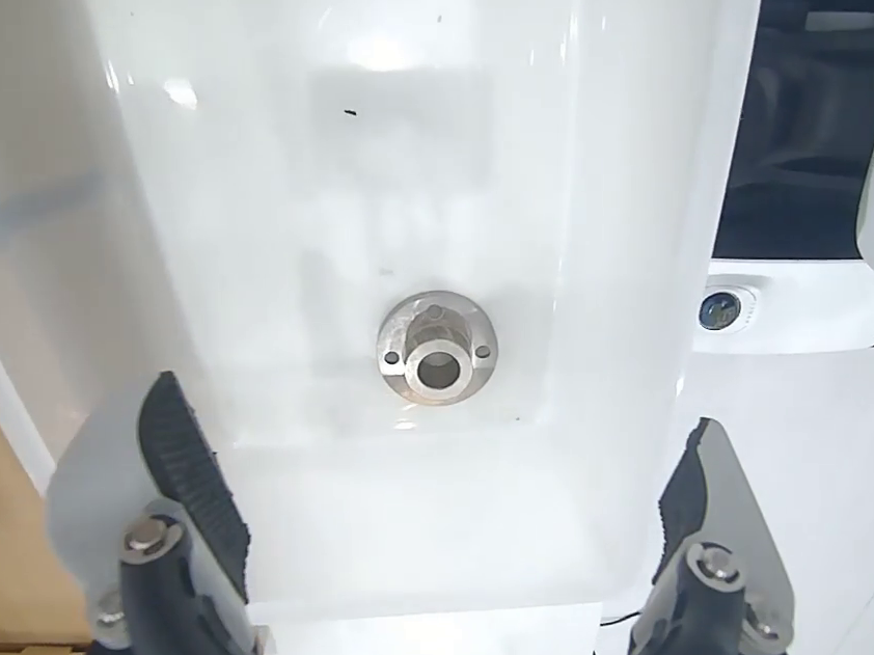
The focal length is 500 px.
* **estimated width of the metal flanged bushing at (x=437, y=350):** 5.6 centimeters
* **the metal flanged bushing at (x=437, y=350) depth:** 21.0 centimeters
